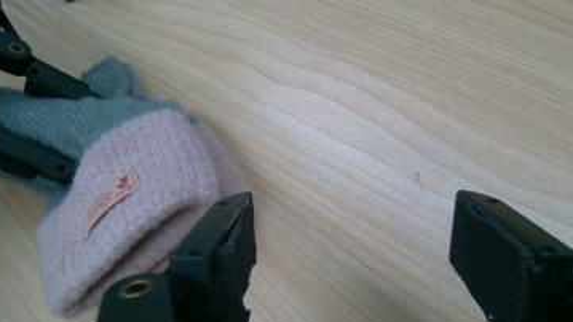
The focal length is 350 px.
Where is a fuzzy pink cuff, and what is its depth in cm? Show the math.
Pixel: (155, 171)
Opposite edges: (45, 287), (207, 129)
Size in the image = sqrt((207 - 45)^2 + (287 - 129)^2) = 226 px
Actual size ≈ 9.0 cm
Depth = focal length * actual size / size in the image = 350 * 9.0 / 226 = 13.9 cm
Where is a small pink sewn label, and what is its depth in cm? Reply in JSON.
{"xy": [125, 187], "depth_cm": 13.5}
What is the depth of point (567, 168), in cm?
15.0
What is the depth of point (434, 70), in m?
0.182
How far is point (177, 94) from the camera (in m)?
0.201
